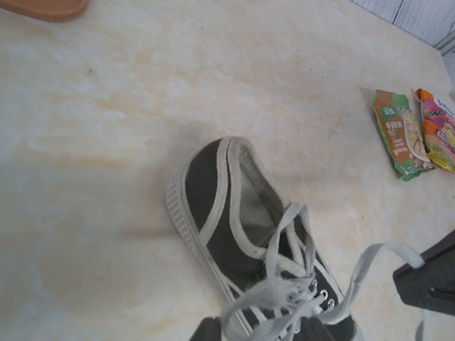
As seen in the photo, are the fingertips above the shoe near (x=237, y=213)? No.
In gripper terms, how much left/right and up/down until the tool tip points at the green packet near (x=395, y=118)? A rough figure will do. Go 9 in right and 0 in up.
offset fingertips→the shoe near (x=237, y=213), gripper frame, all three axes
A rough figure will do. The move is 0 in left, 0 in up and 3 in forward.
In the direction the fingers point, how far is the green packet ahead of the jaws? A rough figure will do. 13 in.
